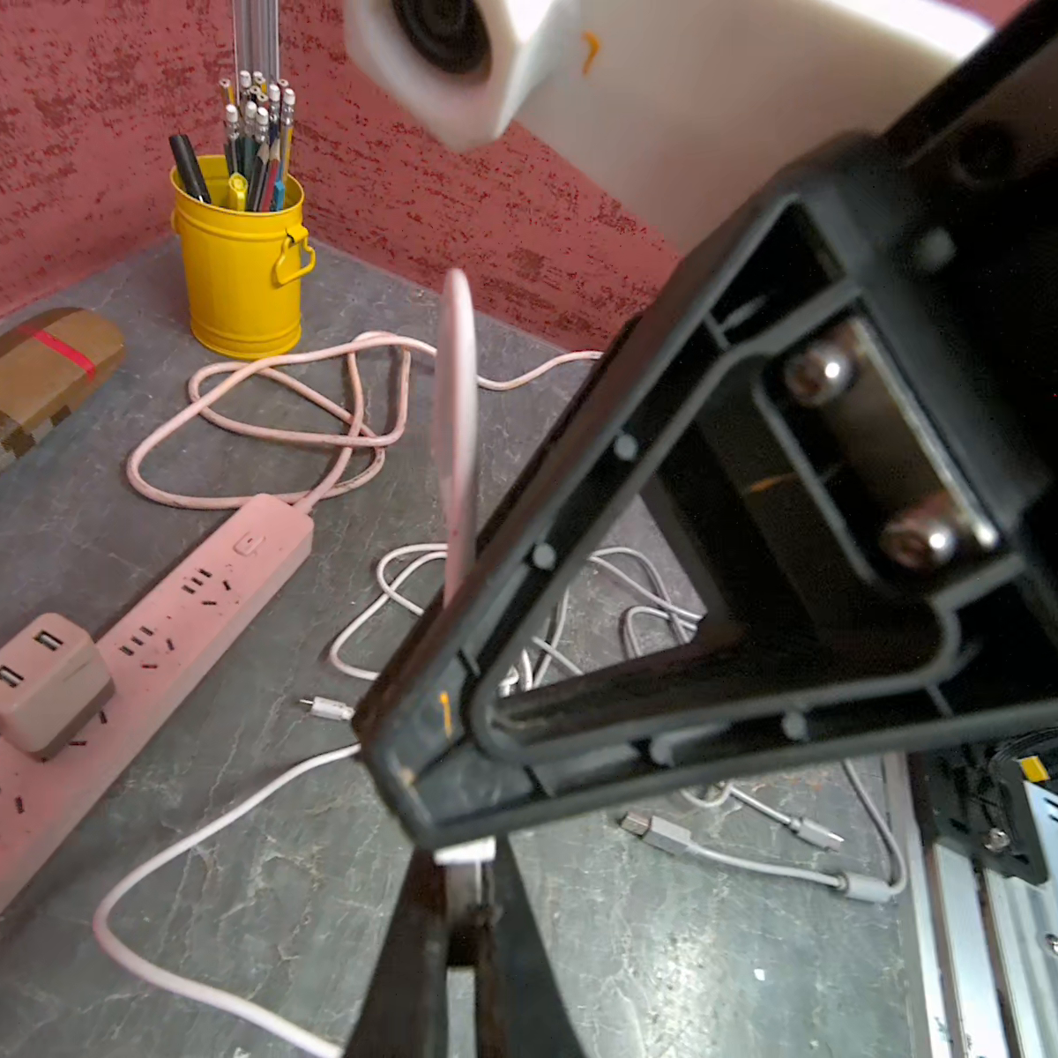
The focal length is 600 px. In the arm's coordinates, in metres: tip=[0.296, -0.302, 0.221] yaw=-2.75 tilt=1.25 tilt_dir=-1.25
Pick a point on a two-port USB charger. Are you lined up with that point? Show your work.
Two-port USB charger: pixel (40, 681)
Spot straight below the gripper: (460, 861)
Error right in the picture ~ -0.142 m
Error up in the picture ~ 0.092 m
Picture right, in the arm's axes = (cos(yaw), sin(yaw)) = (cos(-2.75), sin(-2.75)) = (-0.924, -0.382)
Picture up, in the arm's axes = (-sin(yaw), cos(yaw)) = (0.382, -0.924)
Move = error right * picture right + error up * picture up = -0.142 * (-0.924, -0.382) + 0.092 * (0.382, -0.924) = (0.166, -0.031) m
Target = tip + move = (0.296, -0.302) + (0.166, -0.031) = (0.462, -0.333) m
Length of the move = sqrt(0.166**2 + (-0.031)**2) = 0.169 m
Lined up (within 0.02 m)? 0.169 >= 0.02, so no
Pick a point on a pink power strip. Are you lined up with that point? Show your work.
Pink power strip: pixel (168, 632)
Spot straight below the gripper: (460, 861)
Error right in the picture ~ -0.118 m
Error up in the picture ~ 0.146 m
Picture right, in the arm's axes = (cos(yaw), sin(yaw)) = (cos(-2.75), sin(-2.75)) = (-0.924, -0.382)
Picture up, in the arm's axes = (-sin(yaw), cos(yaw)) = (0.382, -0.924)
Move = error right * picture right + error up * picture up = -0.118 * (-0.924, -0.382) + 0.146 * (0.382, -0.924) = (0.165, -0.090) m
Target = tip + move = (0.296, -0.302) + (0.165, -0.090) = (0.461, -0.392) m
Length of the move = sqrt(0.165**2 + (-0.090)**2) = 0.188 m
Lined up (within 0.02 m)? 0.188 >= 0.02, so no
